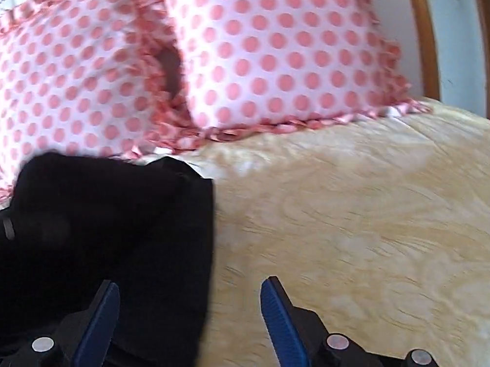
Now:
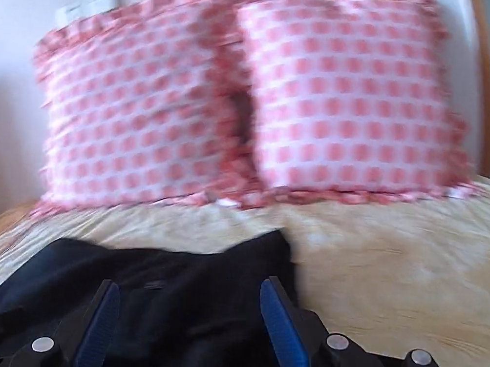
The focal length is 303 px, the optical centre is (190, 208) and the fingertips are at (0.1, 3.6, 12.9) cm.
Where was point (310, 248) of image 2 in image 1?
[238, 175]
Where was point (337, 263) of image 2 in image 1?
[266, 183]
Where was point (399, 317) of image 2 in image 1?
[332, 220]
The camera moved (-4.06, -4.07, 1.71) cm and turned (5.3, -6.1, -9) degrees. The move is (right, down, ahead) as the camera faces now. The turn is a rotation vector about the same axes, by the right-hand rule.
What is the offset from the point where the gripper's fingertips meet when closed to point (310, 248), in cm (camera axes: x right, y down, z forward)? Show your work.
Match in image 1: (238, 175)
Lens distortion: too large to triangulate
Depth by eye ~ 32.8 cm
Right of the camera ~ 13.9 cm
Down from the camera ~ 4.7 cm
From the fingertips = (right, down, depth) - fingertips = (13.9, 4.7, 32.8) - (0.1, 3.6, 12.9) = (13.8, 1.1, 19.9) cm
Between the fingers? no
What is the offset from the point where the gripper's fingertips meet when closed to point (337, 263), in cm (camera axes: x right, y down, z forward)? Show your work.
Match in image 1: (266, 183)
Lens distortion: too large to triangulate
Depth by eye ~ 28.9 cm
Right of the camera ~ 15.6 cm
Down from the camera ~ 5.8 cm
From the fingertips = (right, down, depth) - fingertips = (15.6, 5.8, 28.9) - (0.1, 3.6, 12.9) = (15.5, 2.2, 16.0) cm
Between the fingers? no
